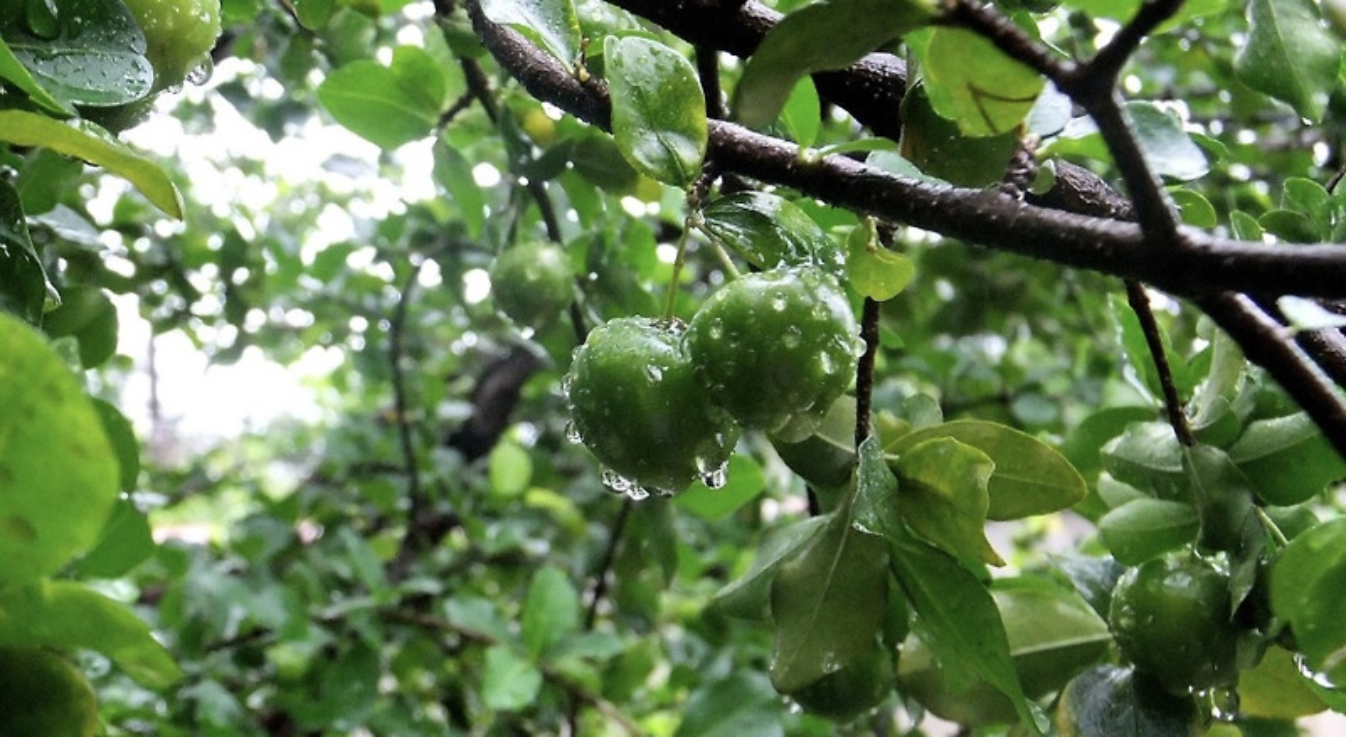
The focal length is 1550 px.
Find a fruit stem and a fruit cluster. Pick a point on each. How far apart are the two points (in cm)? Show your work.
Fruit stem: at (677, 271), depth ≈ 18.4 cm
Fruit cluster: at (710, 379), depth ≈ 17.4 cm
Gap in the image plane ≈ 1.3 cm
Depth gap = 18.4 - 17.4 = 1.0 cm
Distance = sqrt(gap in the image plane^2 + depth gap^2) = sqrt(1.3^2 + 1.0^2) = 1.6 cm
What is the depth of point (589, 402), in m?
0.181
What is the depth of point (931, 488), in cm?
18.0
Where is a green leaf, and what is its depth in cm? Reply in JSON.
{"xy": [1013, 470], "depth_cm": 18.9}
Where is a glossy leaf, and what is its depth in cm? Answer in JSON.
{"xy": [1032, 648], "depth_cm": 21.7}
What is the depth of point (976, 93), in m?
0.153
